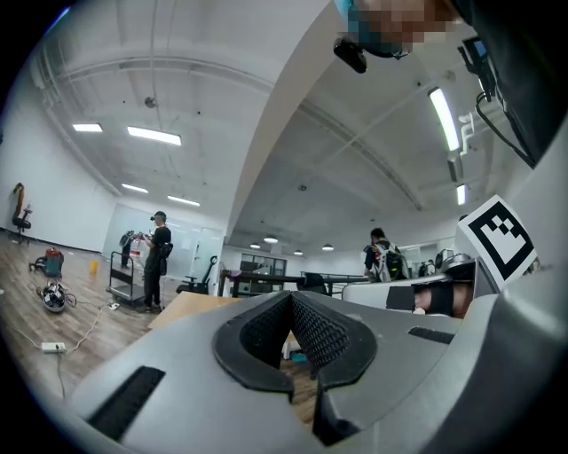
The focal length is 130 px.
how far apart point (x=256, y=169) and point (x=319, y=180)
Report lengths in m. Just the number.

2.22

whats closer to the camera point (x=347, y=119) or point (x=216, y=228)

point (x=347, y=119)

Distance between point (x=216, y=228) and point (x=352, y=221) please
Report lengths in m. Just the number.

5.83

Okay, point (x=256, y=169) versus point (x=352, y=221): which one's closer to the camera?

point (x=256, y=169)

